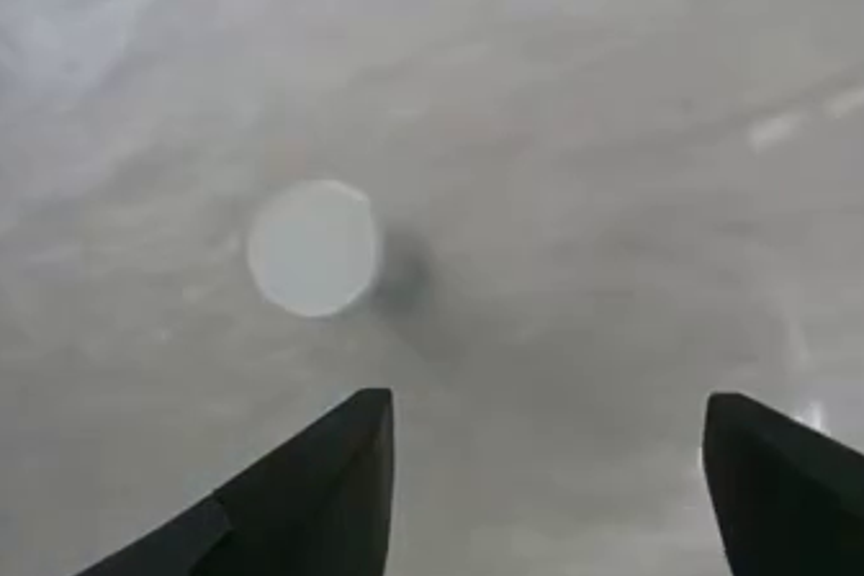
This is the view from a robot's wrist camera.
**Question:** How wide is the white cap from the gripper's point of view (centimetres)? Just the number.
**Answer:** 2.7

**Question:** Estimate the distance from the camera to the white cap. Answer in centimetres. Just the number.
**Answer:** 16.3

